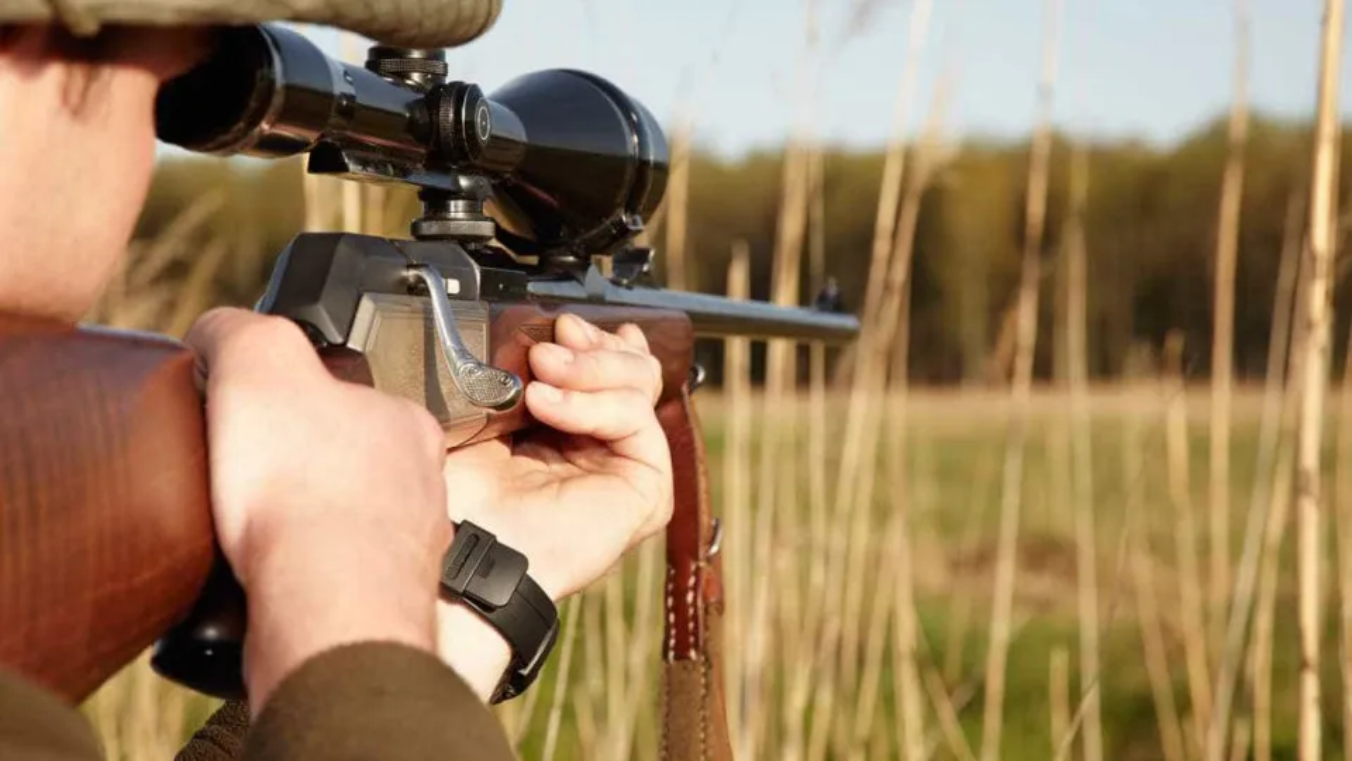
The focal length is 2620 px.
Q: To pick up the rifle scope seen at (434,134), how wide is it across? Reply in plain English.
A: About 0.07 metres across.
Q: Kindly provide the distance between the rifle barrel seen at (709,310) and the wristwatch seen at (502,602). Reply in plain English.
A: Estimated: 0.35 metres.
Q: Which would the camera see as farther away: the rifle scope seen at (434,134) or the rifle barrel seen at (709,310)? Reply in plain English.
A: It's the rifle barrel.
